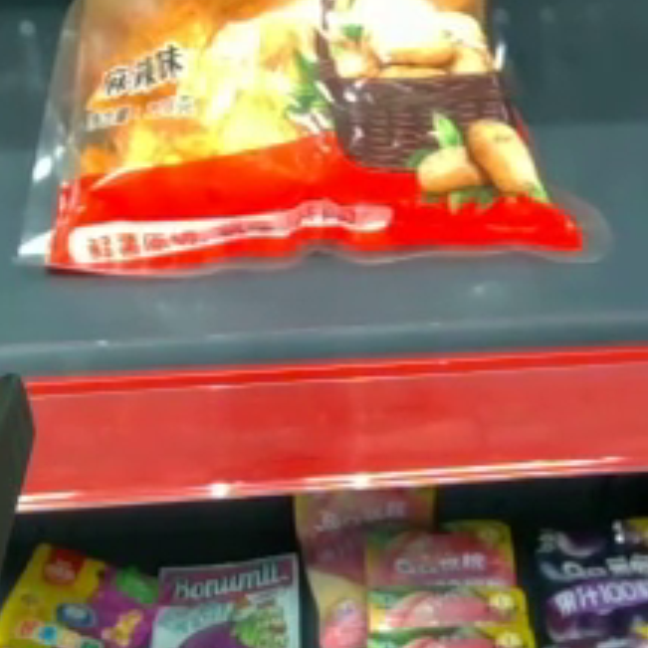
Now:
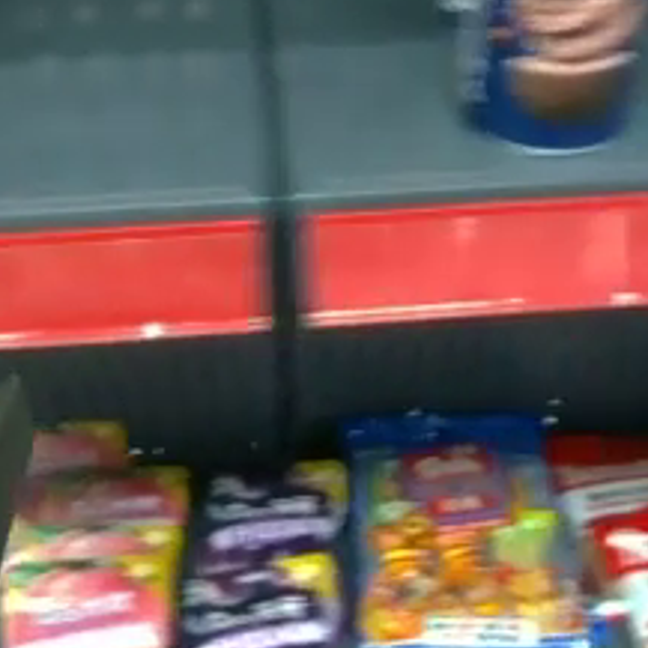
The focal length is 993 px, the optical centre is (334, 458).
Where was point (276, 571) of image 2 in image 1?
[635, 639]
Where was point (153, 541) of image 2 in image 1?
[501, 606]
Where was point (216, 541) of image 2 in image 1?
[560, 605]
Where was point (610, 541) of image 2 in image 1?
out of view
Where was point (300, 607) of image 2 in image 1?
out of view
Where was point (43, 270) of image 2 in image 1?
out of view
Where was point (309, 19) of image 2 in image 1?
out of view
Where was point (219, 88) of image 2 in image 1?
out of view
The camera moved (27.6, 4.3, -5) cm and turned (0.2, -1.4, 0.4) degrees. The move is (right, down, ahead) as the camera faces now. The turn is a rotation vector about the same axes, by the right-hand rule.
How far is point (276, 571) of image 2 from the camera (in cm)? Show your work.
Same point in image 1: (635, 639)
Lens distortion: small
With the camera's turn undone = (635, 639) rotated by (-0.2, 1.4, -0.4) degrees = (663, 642)
Shift in x = 663 - 276 = 387 px
Pixels from centre = 663 - 334 = 329 px
Depth = (focal length * move right - pixels from centre * move ahead) / shift = (993 * 27.6 - 329 * (-5)) / 387 = (27406.8 - (-1645)) / 387 = 29051.8 / 387 = 75.1 cm
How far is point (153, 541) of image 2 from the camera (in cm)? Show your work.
Same point in image 1: (501, 606)
Lens distortion: small
With the camera's turn undone = (501, 606) rotated by (-0.2, 1.4, -0.4) degrees = (527, 609)
Shift in x = 527 - 153 = 374 px
Pixels from centre = 527 - 334 = 193 px
Depth = (focal length * move right - pixels from centre * move ahead) / shift = (993 * 27.6 - 193 * (-5)) / 374 = (27406.8 - (-965)) / 374 = 28371.8 / 374 = 75.9 cm
